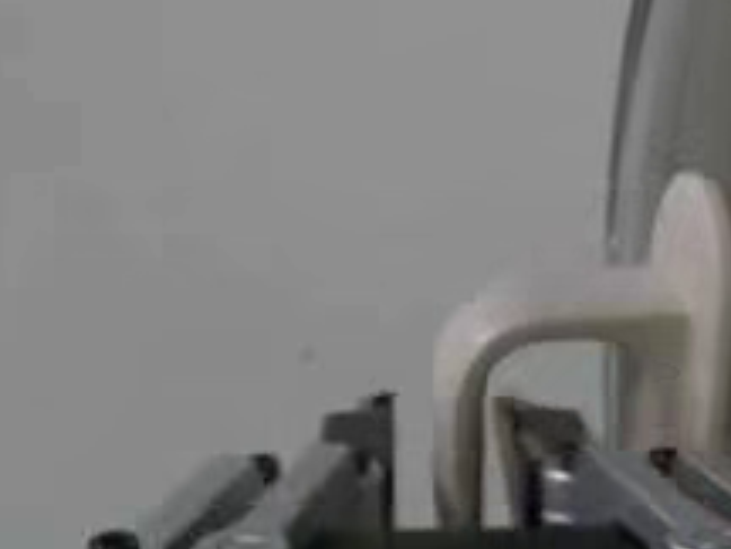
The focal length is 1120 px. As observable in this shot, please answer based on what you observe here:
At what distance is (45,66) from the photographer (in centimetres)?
49.7

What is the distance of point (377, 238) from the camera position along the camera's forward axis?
1.696ft

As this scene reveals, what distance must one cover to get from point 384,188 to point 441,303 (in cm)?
6.0

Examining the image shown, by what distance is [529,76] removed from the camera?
50.0 cm

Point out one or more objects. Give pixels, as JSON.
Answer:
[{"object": "cream bar handle", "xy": [563, 323]}]

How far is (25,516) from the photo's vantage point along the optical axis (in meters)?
0.544

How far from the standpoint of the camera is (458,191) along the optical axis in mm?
512

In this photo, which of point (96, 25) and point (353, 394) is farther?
point (353, 394)

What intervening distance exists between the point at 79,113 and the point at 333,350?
160 mm

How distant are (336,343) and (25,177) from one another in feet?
0.531

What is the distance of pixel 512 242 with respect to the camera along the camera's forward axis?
0.517 m

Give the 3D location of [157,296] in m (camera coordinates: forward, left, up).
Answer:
(0.522, 0.097, -0.009)

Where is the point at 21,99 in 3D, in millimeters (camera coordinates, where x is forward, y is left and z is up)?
(500, 155, 79)

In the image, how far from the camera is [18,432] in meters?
0.535

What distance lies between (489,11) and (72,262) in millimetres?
223

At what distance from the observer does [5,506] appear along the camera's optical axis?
0.543 metres
